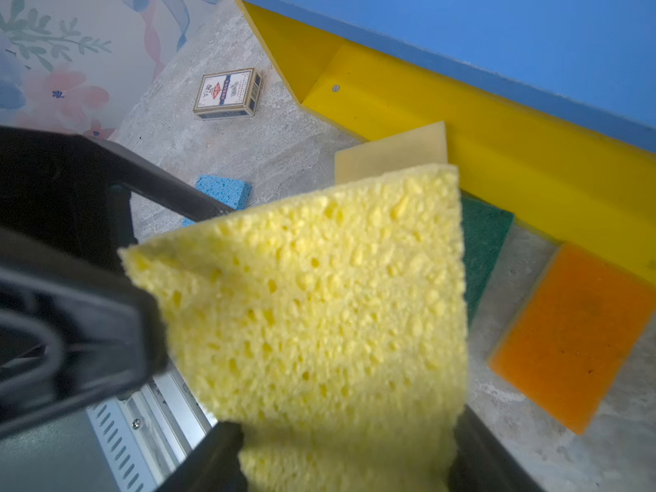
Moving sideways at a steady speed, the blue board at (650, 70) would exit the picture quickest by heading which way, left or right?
right
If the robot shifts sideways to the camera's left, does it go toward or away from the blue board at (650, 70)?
away from
